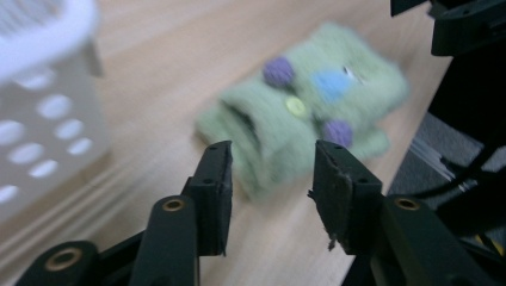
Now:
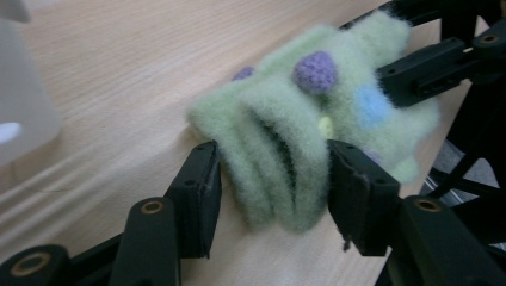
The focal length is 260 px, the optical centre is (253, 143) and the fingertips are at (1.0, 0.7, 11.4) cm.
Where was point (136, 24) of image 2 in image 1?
[154, 67]
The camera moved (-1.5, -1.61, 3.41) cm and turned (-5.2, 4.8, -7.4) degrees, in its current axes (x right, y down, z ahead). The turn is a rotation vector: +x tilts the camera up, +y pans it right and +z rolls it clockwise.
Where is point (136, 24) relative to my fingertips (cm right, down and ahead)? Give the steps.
Match in image 1: (154, 67)
Lens distortion: small
With the camera's turn undone = (154, 67) rotated by (5.2, -4.8, 7.4) degrees = (137, 23)
Parallax in x = 137 − 136 = 1 px, too small to triangulate
Depth by eye ≈ 12.3 cm
Right of the camera = (x − centre x) × depth / focal length = (136 − 253) × 12.3 / 260 = -5.5 cm
Down from the camera = (y − centre y) × depth / focal length = (24 − 143) × 12.3 / 260 = -5.6 cm
From the fingertips = (right, down, depth) − fingertips = (-5.5, -5.6, 12.3) − (1.0, 0.7, 11.4) = (-6.5, -6.3, 0.9) cm
Between the fingers? no
